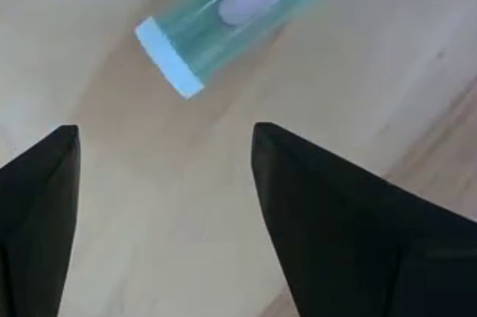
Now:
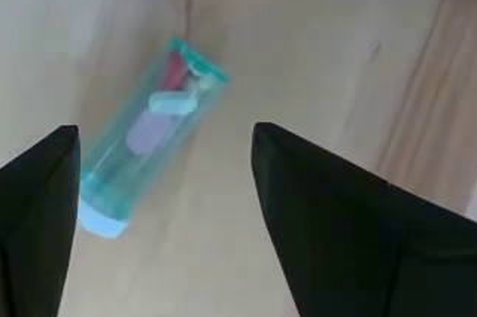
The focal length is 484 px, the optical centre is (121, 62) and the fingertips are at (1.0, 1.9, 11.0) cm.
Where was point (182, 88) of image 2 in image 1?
out of view
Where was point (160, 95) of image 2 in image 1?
out of view
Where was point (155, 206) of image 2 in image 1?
[227, 83]
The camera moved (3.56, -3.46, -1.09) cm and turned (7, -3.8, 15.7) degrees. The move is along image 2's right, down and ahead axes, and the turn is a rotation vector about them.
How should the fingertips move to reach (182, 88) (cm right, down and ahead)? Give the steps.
In image 1: out of view, so can't triangulate
Depth ≈ 15.7 cm
Right of the camera = (x - centre x) * depth / focal length = (182 - 121) * 15.7 / 484 = 2.0 cm
Down from the camera = (y - centre y) * depth / focal length = (88 - 62) * 15.7 / 484 = 0.8 cm
Offset = (right, down, depth) - fingertips = (2.0, 0.8, 15.7) - (1.0, 1.9, 11.0) = (1.0, -1.1, 4.7) cm
If I closed now, would that point be between the fingertips? no
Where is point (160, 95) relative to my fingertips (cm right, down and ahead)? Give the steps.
In image 1: out of view, so can't triangulate
Depth ≈ 15.5 cm
Right of the camera = (x - centre x) * depth / focal length = (160 - 121) * 15.5 / 484 = 1.2 cm
Down from the camera = (y - centre y) * depth / focal length = (95 - 62) * 15.5 / 484 = 1.1 cm
Offset = (right, down, depth) - fingertips = (1.2, 1.1, 15.5) - (1.0, 1.9, 11.0) = (0.2, -0.8, 4.5) cm
If I closed now, would that point be between the fingertips? no
